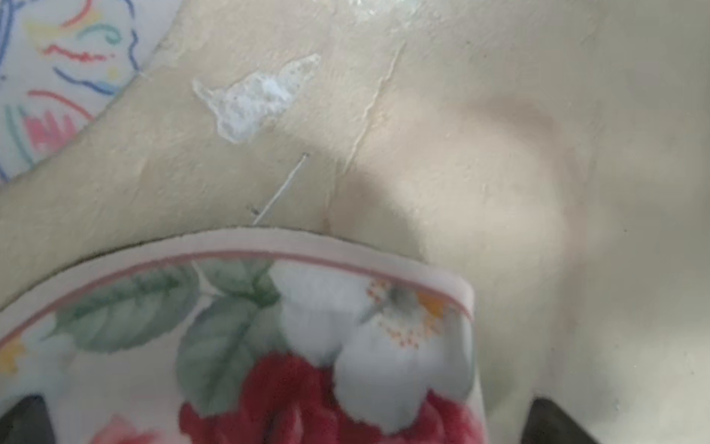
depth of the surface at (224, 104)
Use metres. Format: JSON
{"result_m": 0.10}

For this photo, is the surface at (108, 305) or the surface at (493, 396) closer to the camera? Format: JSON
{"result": "surface at (108, 305)"}

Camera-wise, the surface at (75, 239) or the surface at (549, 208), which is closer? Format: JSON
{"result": "surface at (75, 239)"}

